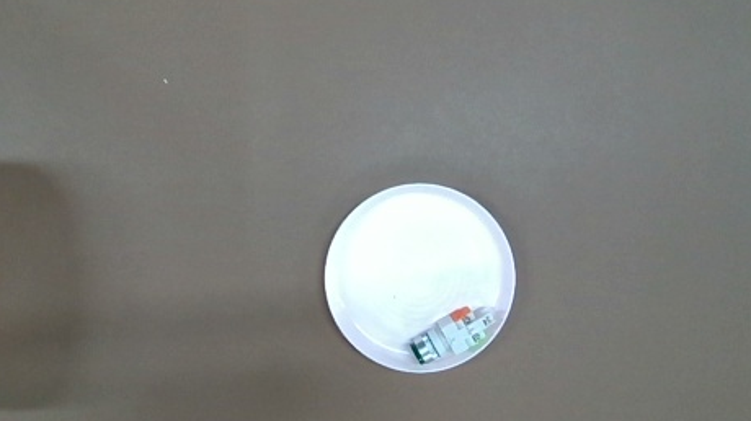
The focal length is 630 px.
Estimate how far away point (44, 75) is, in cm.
64.4
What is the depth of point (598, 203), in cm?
62.2
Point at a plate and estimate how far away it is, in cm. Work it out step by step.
Position in the image: (420, 253)
Endpoints: (325, 279), (515, 279)
Span in pixels = 515 - 325 = 190 px
True span ≈ 18.5 cm
Distance = focal length × true span / span in pixels = 630 × 18.5 / 190 = 61.3 cm
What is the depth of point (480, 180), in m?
0.627
